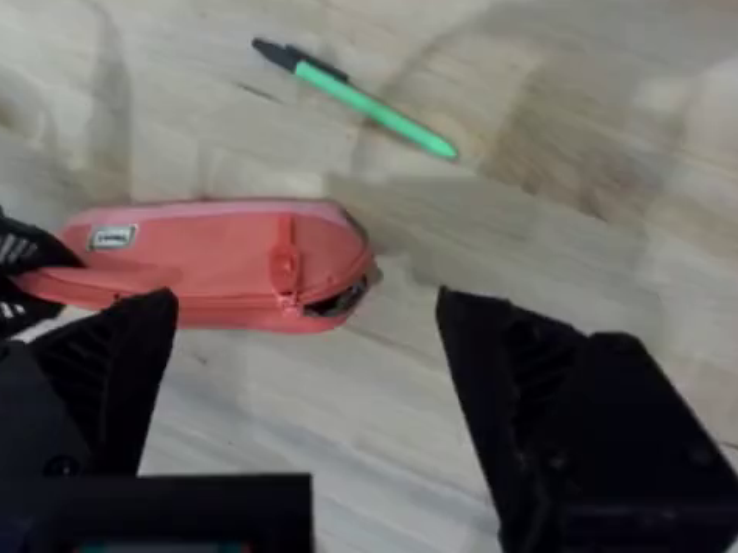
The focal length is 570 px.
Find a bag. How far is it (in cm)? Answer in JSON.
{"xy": [263, 263], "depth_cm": 33.7}
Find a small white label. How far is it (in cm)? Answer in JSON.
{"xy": [112, 236], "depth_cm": 38.5}
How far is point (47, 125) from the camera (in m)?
0.421
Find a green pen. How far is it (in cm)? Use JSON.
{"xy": [288, 56], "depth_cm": 35.6}
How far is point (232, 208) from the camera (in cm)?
37.8
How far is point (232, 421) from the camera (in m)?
0.460
